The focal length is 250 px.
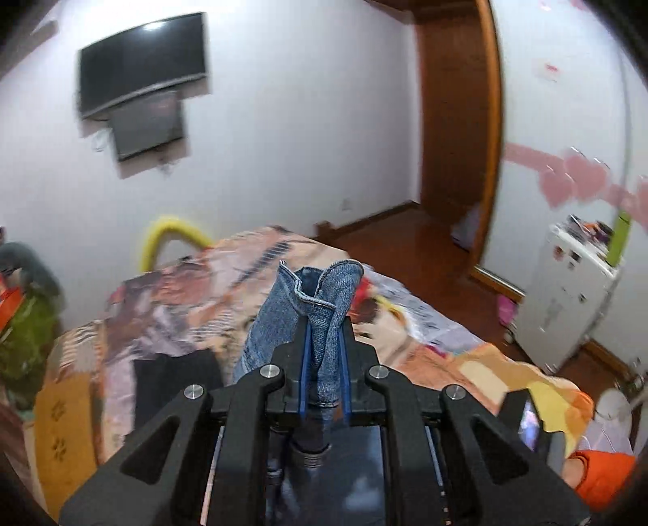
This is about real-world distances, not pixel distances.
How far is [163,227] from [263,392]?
1411 millimetres

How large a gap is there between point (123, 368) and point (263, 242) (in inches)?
20.33

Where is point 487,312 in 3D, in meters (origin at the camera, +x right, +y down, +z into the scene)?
(0.886, 0.279, 1.132)

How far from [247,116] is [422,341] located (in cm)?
136.8

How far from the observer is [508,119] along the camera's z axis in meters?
0.81

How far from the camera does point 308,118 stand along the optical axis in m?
1.40

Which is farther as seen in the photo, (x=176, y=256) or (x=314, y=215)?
(x=314, y=215)

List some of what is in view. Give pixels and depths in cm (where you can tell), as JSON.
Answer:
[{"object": "wall-mounted screen", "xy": [142, 77]}, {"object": "wooden door", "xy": [458, 121], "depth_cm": 153.1}]

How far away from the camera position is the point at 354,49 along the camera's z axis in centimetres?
130.0

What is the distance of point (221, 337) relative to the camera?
54.5cm

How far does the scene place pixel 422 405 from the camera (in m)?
0.07

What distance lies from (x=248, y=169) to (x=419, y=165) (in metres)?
1.57

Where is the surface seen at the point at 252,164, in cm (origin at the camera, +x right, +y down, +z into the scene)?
(-42.3, -56.7, 133.3)

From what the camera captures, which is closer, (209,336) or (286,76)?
(209,336)

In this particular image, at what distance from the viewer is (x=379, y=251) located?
172.1 cm

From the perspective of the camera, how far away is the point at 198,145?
1.10 metres

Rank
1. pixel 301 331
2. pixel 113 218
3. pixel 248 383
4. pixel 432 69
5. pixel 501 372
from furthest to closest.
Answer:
pixel 432 69 → pixel 113 218 → pixel 501 372 → pixel 301 331 → pixel 248 383

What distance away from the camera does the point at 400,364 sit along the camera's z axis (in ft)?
1.40
